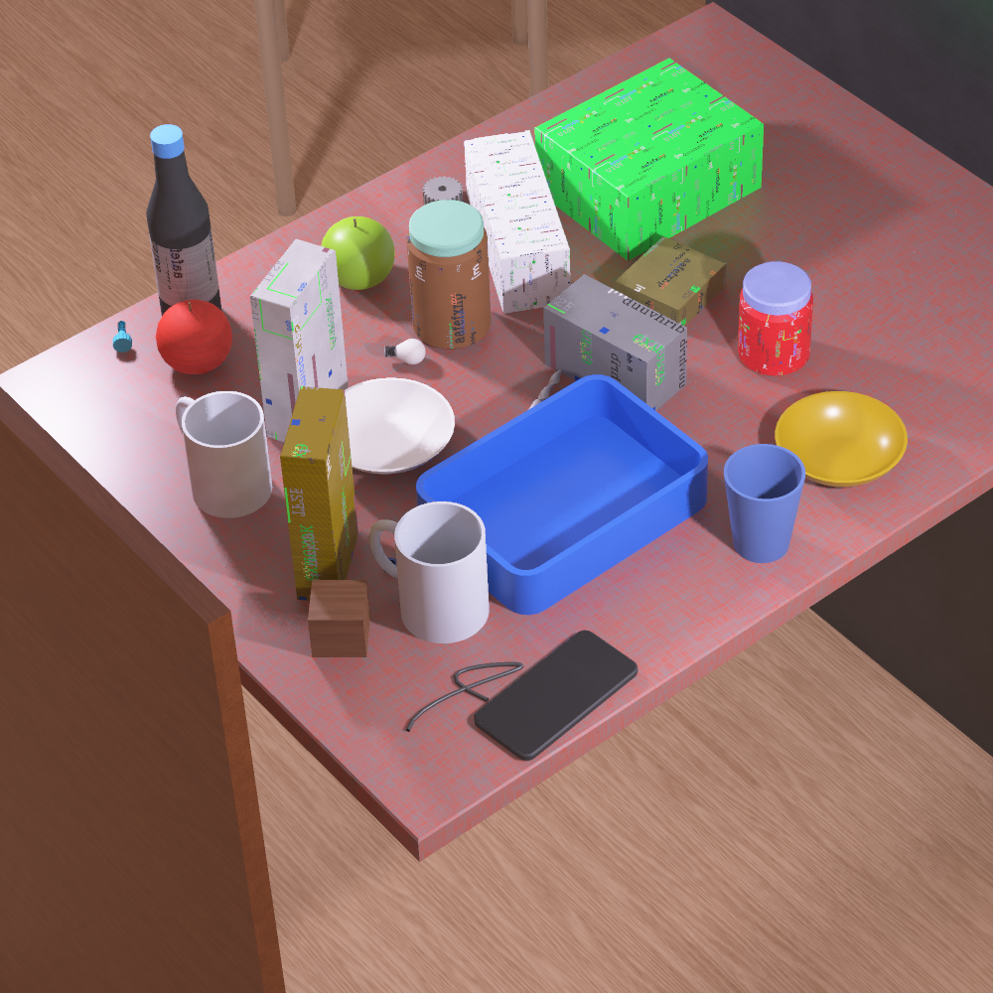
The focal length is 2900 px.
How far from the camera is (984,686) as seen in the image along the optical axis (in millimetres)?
3458

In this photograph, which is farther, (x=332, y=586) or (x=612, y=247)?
(x=612, y=247)

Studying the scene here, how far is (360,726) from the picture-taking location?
2.504 meters

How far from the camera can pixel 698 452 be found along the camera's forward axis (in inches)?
104.55

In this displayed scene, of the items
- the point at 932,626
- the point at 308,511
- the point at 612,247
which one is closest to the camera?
the point at 308,511

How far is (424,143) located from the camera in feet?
14.433

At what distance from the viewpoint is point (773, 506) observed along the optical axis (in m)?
2.560

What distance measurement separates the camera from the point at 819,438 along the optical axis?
2731mm

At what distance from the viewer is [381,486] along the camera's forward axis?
271.1 cm

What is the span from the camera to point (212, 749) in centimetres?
217.9

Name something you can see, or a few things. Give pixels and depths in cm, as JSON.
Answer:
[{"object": "block", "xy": [339, 618], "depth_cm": 252.9}, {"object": "phone", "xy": [555, 695], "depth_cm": 251.1}]

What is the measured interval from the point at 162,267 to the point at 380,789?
63.1cm

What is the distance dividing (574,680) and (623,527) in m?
0.162

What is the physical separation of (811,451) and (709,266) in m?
0.253

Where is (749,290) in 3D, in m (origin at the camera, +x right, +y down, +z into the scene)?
(0.240, -0.195, 2.746)

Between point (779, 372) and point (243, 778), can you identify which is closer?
point (243, 778)

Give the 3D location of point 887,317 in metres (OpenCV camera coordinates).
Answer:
(0.385, -0.177, 2.854)

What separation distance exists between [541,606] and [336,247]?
1.591 feet
